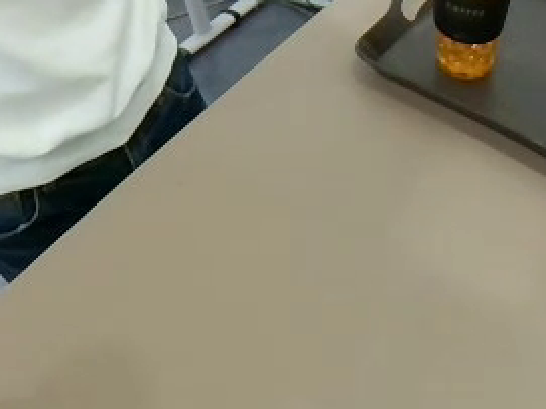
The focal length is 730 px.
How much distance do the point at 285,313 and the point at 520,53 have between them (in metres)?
0.389

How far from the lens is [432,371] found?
52.1cm

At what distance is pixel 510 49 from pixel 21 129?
501 mm

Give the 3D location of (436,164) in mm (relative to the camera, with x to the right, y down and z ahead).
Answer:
(146, -38, 643)

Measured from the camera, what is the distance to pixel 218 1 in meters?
2.424

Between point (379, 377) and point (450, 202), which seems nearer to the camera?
point (379, 377)

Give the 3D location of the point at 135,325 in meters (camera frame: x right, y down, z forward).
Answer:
(-0.107, 0.094, 0.561)

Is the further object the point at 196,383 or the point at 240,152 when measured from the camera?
the point at 240,152

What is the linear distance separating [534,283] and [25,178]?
19.41 inches

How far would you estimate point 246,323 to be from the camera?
21.88 inches

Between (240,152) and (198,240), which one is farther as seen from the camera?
(240,152)

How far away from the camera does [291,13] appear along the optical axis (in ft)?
7.729

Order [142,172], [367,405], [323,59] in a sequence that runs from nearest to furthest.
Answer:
[367,405], [142,172], [323,59]

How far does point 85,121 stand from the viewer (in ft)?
2.281

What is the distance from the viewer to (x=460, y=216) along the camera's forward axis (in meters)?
0.607

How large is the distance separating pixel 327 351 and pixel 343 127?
23.0 cm

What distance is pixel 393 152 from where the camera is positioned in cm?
65.6

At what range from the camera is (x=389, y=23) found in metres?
0.741

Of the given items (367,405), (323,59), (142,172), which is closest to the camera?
(367,405)

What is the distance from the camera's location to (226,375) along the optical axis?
1.734 feet

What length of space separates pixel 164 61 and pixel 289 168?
0.231m

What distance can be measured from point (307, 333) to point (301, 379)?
39 mm

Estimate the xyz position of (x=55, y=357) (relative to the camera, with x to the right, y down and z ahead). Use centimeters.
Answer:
(-17.0, 11.9, 54.7)
